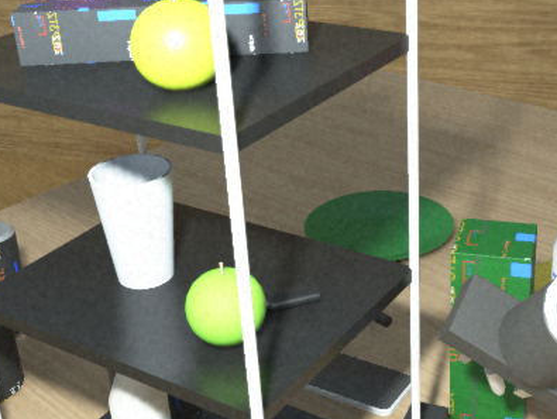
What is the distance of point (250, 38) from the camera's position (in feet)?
2.235

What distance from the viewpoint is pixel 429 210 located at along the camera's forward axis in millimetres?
1323

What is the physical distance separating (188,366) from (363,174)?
0.828 m

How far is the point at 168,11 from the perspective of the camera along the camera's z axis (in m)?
0.596

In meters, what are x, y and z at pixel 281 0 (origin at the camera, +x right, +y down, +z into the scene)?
(0.002, -0.148, 0.668)

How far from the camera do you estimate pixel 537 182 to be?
141.4cm

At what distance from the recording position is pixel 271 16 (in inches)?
26.50

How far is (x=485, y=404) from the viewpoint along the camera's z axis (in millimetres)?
928

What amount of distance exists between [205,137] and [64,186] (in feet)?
3.299

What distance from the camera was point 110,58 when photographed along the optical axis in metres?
0.692

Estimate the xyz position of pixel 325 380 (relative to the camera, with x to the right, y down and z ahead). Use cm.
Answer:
(5.0, 18.2, 101.1)

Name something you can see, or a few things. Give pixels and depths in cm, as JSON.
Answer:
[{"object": "phone", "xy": [361, 384], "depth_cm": 100.0}]

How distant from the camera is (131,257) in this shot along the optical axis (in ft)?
2.575

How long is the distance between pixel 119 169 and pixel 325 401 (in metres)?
0.351

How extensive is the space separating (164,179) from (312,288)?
0.486ft
